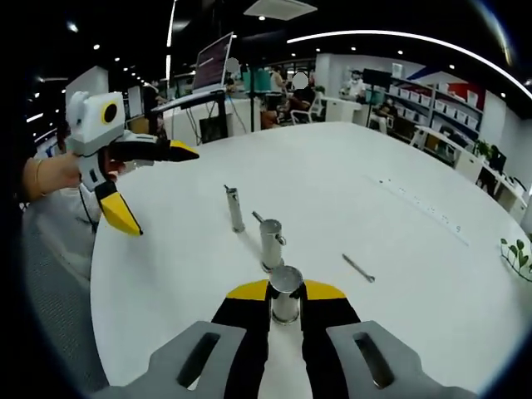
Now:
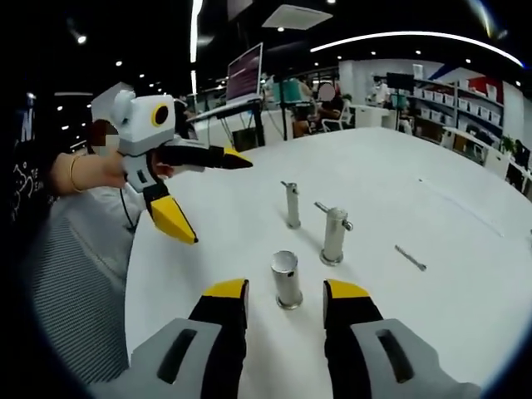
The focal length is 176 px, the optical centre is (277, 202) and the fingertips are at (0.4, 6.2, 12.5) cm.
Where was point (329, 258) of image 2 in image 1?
[268, 266]
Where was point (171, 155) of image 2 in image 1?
[122, 150]
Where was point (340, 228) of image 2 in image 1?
[274, 240]
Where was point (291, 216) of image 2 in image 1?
[234, 220]
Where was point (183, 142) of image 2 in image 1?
[133, 137]
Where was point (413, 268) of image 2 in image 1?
[360, 279]
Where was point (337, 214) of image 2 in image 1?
[270, 228]
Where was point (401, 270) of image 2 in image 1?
[346, 281]
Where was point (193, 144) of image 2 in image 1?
[143, 138]
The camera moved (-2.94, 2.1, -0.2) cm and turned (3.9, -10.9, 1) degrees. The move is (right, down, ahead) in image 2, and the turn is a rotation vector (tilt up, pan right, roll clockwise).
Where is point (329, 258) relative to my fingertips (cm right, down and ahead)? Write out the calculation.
Same point in image 1: (268, 266)
Lens distortion: too large to triangulate
Estimated depth: about 17.5 cm
Right of the camera: about 5.6 cm
Down from the camera: about 5.9 cm
From the fingertips = (right, down, depth) - fingertips = (5.6, 5.9, 17.5) - (0.4, 6.2, 12.5) = (5.2, -0.3, 5.0) cm
Between the fingers? no
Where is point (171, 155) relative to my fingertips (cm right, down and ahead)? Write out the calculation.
Same point in image 1: (122, 150)
Lens distortion: too large to triangulate
Estimated depth: about 18.2 cm
Right of the camera: about -12.9 cm
Down from the camera: about -5.8 cm
From the fingertips = (right, down, depth) - fingertips = (-12.9, -5.8, 18.2) - (0.4, 6.2, 12.5) = (-13.3, -12.0, 5.7) cm
Between the fingers? no
